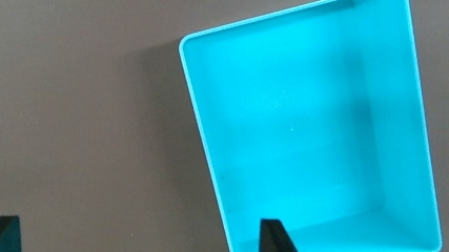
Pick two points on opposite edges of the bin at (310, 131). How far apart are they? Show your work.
True size ~ 26.0 cm
Opposite edges: (209, 170), (424, 116)
Size in pixels = sqrt((424 - 209)**2 + (170 - 116)**2) = 222 px
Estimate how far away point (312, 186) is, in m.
0.552
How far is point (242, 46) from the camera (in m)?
0.516
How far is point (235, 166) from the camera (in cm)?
54.4
